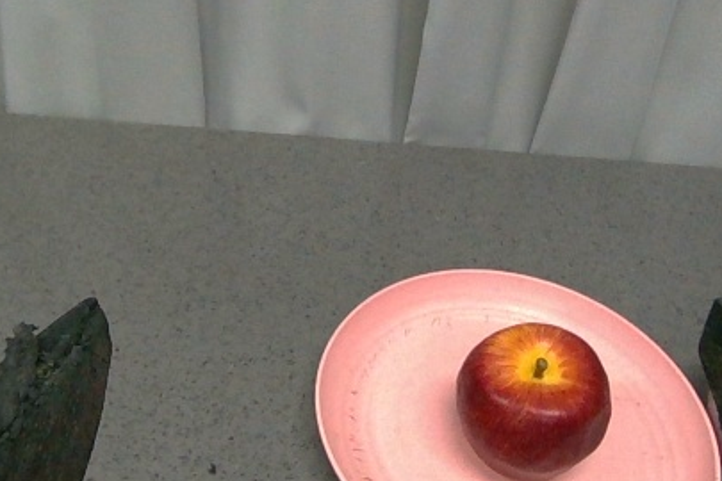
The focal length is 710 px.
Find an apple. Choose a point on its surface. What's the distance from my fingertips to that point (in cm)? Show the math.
Where the fingertips would meet: pixel (404, 321), depth ≈ 10.2 cm
Apple: pixel (533, 387), depth ≈ 36.3 cm
Ahead = object depth − fingertip depth = 36.3 − 10.2 = 26.1 cm
Right of the fingertips ≈ 9.3 cm
Down from the fingertips ≈ 8.1 cm
Total distance = √(ahead² + right² + down²) = √(26.1² + 9.3² + 8.1²) = 28.9 cm
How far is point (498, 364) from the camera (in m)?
0.375
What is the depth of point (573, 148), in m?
0.709
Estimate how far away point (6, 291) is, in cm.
51.4
